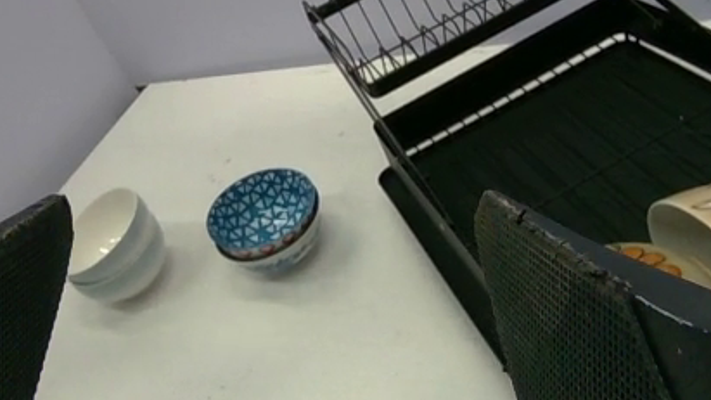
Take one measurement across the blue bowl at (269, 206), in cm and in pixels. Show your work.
Real size ≈ 11.6 cm
Edges: (215, 241), (311, 183)
Size in pixels = √((311 − 215)² + (241 − 183)²) = 112 px
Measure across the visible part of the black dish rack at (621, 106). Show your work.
Real size ≈ 30.8 cm
Edges: (387, 192), (686, 14)
Size in pixels = √((686 − 387)² + (192 − 14)²) = 348 px
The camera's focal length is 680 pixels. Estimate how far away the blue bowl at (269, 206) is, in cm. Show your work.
Distance from the camera = focal length × real size / size in pixels = 680 × 11.6 / 112 = 70.4 cm
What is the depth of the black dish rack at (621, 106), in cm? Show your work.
Distance from the camera = focal length × real size / size in pixels = 680 × 30.8 / 348 = 60.2 cm
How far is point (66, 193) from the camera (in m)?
1.053
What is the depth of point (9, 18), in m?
1.060
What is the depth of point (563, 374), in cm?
10.6
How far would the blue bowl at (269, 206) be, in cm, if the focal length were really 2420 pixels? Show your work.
Distance from the camera = focal length × real size / size in pixels = 2420 × 11.6 / 112 = 250.6 cm
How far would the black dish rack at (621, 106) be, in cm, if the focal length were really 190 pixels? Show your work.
Distance from the camera = focal length × real size / size in pixels = 190 × 30.8 / 348 = 16.8 cm
